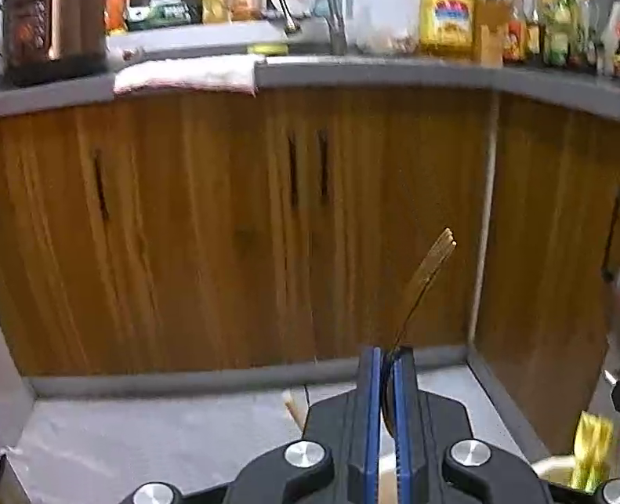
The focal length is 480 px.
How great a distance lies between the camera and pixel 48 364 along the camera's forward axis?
3.569ft

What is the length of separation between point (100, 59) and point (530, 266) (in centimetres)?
106.0

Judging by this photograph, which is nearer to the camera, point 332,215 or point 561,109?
point 561,109

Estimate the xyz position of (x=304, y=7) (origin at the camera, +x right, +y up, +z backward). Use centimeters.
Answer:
(-3.6, 72.0, -130.3)

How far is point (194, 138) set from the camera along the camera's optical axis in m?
0.91

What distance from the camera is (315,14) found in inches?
52.32

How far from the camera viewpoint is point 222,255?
3.344ft

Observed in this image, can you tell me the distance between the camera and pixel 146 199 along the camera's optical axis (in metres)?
0.95

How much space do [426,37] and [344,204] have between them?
60.7 centimetres

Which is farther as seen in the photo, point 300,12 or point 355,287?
point 300,12

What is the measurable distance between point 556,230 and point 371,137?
40.7 cm

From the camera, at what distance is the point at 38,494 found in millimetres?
861

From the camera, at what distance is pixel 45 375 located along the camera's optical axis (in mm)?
1101

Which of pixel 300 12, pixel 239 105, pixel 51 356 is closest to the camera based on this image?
pixel 239 105

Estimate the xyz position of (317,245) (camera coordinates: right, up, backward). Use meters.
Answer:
(0.015, 0.013, -1.035)

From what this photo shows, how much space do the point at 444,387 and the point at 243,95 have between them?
0.85 m

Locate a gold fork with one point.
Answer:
(424, 278)

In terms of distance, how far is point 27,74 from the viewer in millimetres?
885
